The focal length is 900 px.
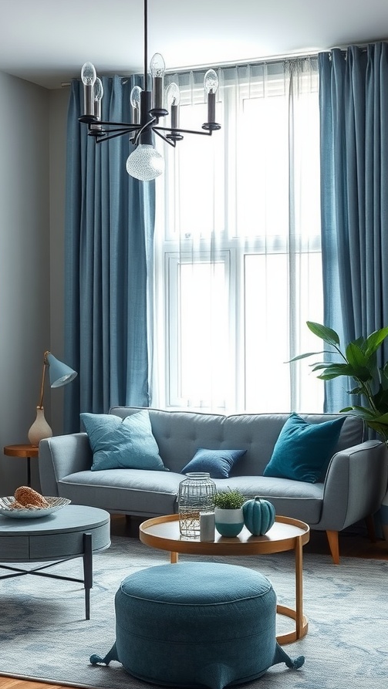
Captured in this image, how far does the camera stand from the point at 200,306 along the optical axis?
602 centimetres

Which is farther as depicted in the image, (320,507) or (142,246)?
(142,246)

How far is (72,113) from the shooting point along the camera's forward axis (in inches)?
248

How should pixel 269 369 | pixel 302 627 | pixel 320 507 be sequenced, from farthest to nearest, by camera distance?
pixel 269 369 → pixel 320 507 → pixel 302 627

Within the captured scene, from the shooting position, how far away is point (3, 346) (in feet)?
19.9

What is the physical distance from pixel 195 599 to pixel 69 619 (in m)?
1.00

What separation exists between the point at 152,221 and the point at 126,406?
4.13 ft

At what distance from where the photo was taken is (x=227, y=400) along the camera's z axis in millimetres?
5946

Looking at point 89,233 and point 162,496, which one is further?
point 89,233

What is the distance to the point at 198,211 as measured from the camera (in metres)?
6.04

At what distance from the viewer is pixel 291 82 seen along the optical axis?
5746 millimetres

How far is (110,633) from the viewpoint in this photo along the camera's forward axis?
355 cm

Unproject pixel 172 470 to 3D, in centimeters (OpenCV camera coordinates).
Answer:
(-13, 79, 564)

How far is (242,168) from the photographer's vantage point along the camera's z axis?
5.89 meters

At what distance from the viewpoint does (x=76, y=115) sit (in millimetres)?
6294

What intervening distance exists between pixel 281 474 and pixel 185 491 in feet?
5.14

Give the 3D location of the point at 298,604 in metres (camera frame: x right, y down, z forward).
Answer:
(0.41, 1.01, 3.51)

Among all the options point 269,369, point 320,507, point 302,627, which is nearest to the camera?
point 302,627

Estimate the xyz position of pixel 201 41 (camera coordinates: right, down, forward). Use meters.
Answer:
(0.05, -1.81, 5.42)

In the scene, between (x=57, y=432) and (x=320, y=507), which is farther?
(x=57, y=432)

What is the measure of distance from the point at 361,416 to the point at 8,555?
219cm

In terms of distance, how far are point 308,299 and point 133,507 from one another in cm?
173

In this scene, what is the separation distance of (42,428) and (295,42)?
2.89 meters
